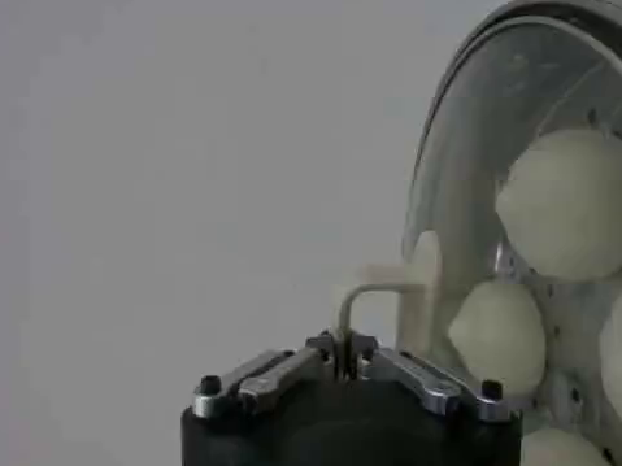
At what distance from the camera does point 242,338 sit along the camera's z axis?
564 millimetres

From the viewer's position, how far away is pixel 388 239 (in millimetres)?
542

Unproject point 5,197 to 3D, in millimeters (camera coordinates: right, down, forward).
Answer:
(-366, -42, 516)

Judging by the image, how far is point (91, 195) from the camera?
51.7cm

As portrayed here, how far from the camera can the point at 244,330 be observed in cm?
56.2

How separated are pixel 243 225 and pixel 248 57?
0.198 metres

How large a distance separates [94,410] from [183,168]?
0.347 metres

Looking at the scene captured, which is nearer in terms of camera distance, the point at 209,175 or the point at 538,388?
the point at 538,388

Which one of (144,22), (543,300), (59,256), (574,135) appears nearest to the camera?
(574,135)

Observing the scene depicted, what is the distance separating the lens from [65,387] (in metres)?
0.563

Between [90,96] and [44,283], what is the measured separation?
0.779 feet

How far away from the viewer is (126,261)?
1.756 ft

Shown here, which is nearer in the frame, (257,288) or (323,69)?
(323,69)

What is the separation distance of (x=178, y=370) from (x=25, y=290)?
21.5 centimetres

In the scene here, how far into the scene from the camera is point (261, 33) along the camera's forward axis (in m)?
0.492

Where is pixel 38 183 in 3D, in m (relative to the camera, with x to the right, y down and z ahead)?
(-0.325, -0.059, 0.513)

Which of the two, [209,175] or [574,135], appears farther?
[209,175]

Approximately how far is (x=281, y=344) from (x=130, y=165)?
0.293m

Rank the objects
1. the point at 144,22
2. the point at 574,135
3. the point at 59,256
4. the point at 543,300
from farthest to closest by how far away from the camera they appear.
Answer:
the point at 59,256
the point at 144,22
the point at 543,300
the point at 574,135

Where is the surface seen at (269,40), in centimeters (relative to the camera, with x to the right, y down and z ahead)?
(-4.8, -22.2, 49.3)

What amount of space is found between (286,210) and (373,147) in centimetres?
13.2

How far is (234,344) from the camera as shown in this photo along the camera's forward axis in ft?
1.856

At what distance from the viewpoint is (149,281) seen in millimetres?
542
